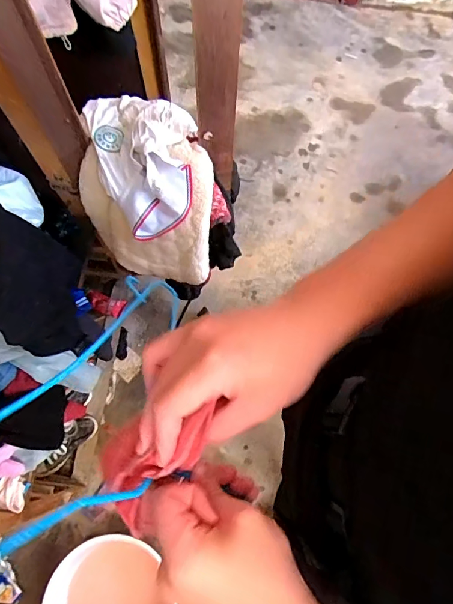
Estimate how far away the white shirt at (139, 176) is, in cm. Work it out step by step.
Endpoints: (139, 97), (140, 240)
True size: about 29.1 cm
Size in the image = sqrt((140 - 139)^2 + (240 - 97)^2) = 143 px
Focal length: about 410 px
Depth = focal length * true size / size in the image = 410 * 29.1 / 143 = 83.4 cm
